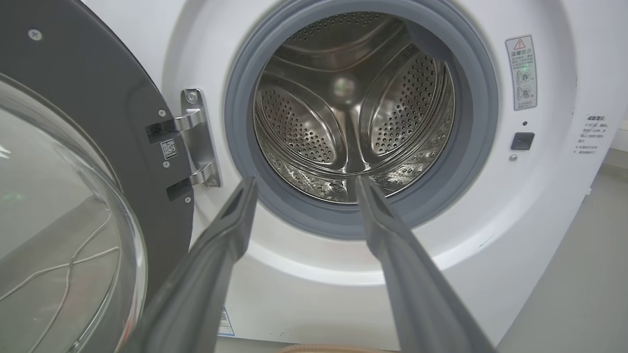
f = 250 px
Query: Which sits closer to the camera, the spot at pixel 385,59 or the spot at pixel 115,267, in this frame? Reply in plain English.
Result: Of the spot at pixel 115,267 and the spot at pixel 385,59, the one nearer the lens is the spot at pixel 115,267.
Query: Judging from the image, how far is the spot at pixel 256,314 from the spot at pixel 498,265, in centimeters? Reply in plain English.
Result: A string stretched from the spot at pixel 256,314 to the spot at pixel 498,265 would measure 43.2 cm.
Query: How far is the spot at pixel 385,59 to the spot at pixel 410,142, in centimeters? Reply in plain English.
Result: As the crow flies, the spot at pixel 385,59 to the spot at pixel 410,142 is 24.1 cm.
